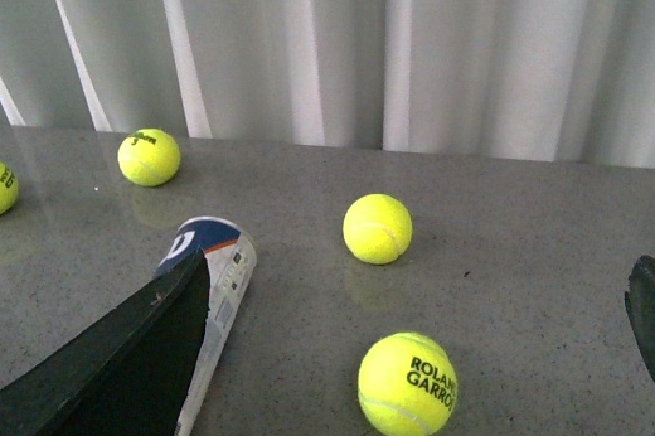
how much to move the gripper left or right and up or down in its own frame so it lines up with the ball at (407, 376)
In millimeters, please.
Shift 15mm right and 204mm down.
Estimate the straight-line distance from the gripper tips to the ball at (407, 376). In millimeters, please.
Around 239mm, I'd say.
